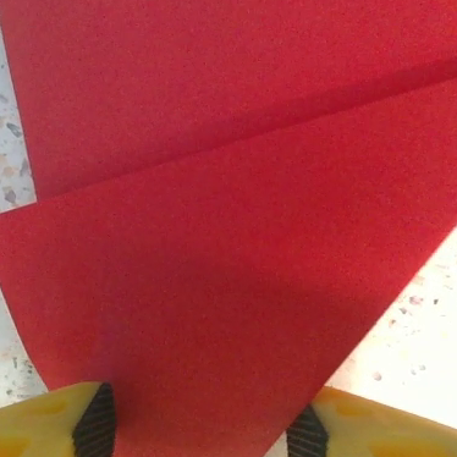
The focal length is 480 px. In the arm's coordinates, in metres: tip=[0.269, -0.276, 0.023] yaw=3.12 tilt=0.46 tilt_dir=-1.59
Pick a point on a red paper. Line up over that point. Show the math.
Red paper: pixel (291, 87)
Spot straight below the gripper: (199, 396)
Offset right in the image ≈ 0.019 m
Offset up in the image ≈ 0.063 m
Image right, in the arm's axes = (cos(yaw), sin(yaw)) = (cos(3.12), sin(3.12)) = (-1.000, 0.022)
Image up, in the arm's axes = (-sin(yaw), cos(yaw)) = (-0.022, -1.000)
Move = offset right · image right + offset up · image up = 0.019 · (-1.000, 0.022) + 0.063 · (-0.022, -1.000) = (-0.020, -0.063) m
Goal = tip + move = (0.269, -0.276) + (-0.020, -0.063) = (0.249, -0.339) m
Length of the move = √((-0.020)² + (-0.063)²) = 0.066 m
Lined up before the move (within 0.02 m)? 0.066 ≥ 0.02, so no
